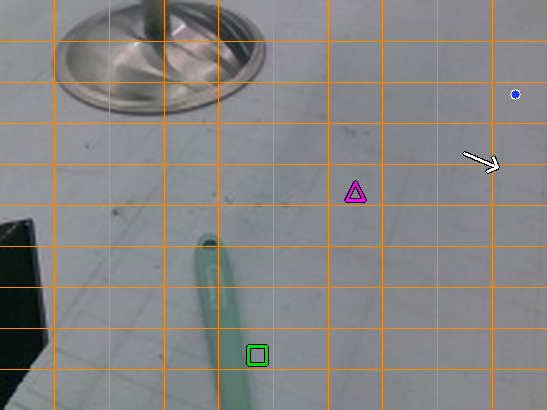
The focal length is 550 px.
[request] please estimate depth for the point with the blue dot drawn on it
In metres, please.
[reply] 0.367 m.
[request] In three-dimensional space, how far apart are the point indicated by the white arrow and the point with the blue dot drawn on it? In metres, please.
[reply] 0.078 m.
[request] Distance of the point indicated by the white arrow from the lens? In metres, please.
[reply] 0.317 m.
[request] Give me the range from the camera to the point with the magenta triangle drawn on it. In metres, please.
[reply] 0.302 m.
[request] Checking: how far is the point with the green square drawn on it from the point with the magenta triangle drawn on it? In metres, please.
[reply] 0.112 m.
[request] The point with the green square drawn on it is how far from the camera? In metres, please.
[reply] 0.232 m.
